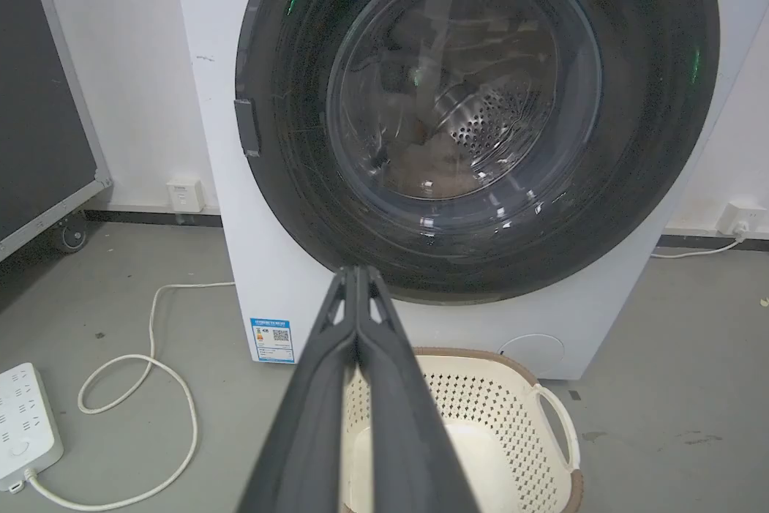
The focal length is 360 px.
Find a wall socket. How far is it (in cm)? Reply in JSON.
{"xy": [743, 214], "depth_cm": 96.9}
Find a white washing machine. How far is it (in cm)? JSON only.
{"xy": [456, 140], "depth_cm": 45.6}
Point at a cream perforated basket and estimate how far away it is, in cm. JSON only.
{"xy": [525, 480], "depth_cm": 48.3}
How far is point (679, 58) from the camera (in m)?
0.322
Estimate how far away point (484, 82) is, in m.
0.414
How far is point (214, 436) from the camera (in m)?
0.577
